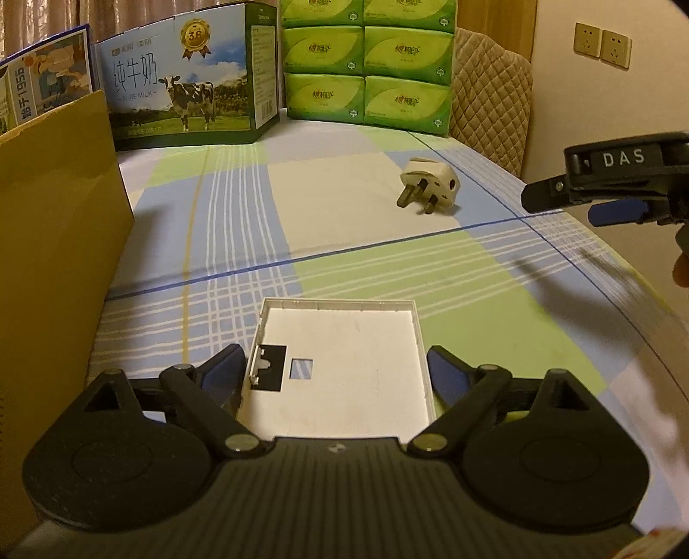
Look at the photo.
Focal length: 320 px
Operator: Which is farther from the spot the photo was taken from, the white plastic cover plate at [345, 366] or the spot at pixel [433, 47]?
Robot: The spot at pixel [433, 47].
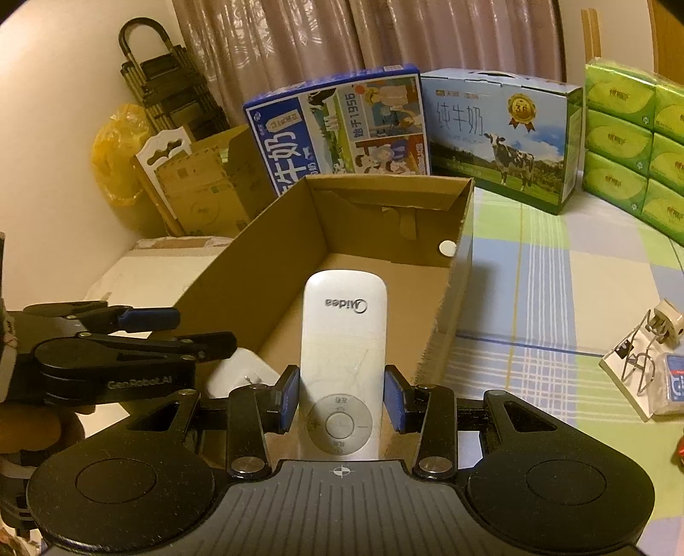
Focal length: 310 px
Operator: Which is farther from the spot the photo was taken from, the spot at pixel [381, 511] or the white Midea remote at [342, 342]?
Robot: The white Midea remote at [342, 342].
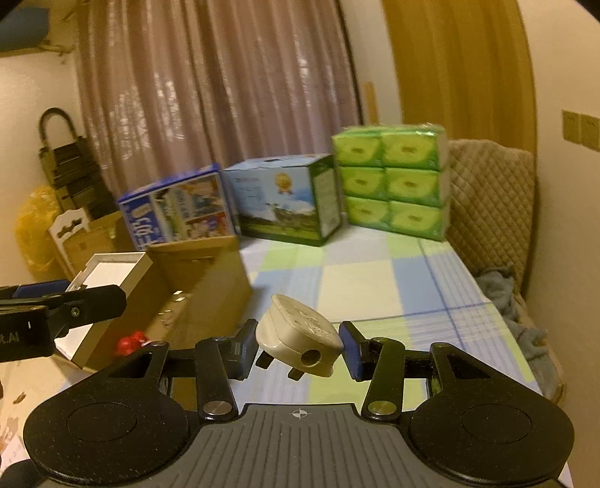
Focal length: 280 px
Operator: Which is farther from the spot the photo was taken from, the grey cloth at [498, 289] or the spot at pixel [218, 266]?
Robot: The grey cloth at [498, 289].
